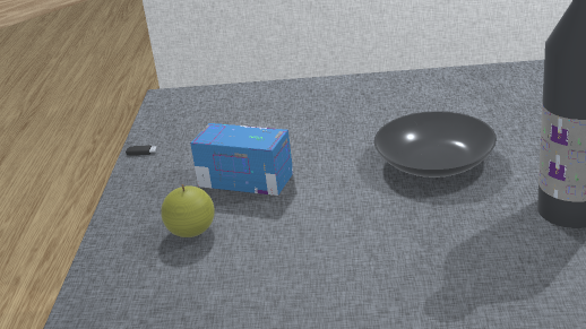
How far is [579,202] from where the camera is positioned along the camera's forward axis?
102.3 centimetres

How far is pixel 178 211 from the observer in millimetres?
1077

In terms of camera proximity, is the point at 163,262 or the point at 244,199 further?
the point at 244,199

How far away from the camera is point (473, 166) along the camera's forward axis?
1149 millimetres

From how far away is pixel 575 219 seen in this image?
103.6cm

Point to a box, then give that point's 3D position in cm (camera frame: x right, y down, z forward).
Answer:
[242, 158], at (-7.1, -0.8, 117.0)

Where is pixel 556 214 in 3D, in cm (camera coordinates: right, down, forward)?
(33.4, 6.3, 104.5)

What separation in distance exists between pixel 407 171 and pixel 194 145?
0.305 meters

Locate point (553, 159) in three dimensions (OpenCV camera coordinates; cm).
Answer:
(32.1, -0.5, 101.2)

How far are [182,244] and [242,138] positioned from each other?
0.590 feet

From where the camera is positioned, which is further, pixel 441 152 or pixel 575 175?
pixel 441 152

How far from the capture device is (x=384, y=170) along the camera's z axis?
3.982 feet

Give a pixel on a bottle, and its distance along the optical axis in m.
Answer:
(579, 111), 0.961 m

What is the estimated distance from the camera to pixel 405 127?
1269mm

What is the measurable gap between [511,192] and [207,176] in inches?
16.98

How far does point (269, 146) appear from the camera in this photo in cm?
115.5

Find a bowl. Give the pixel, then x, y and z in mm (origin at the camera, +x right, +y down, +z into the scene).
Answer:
(434, 143), at (216, -33, 1259)

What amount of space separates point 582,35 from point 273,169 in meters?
0.451

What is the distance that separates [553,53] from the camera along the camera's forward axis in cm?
95.1
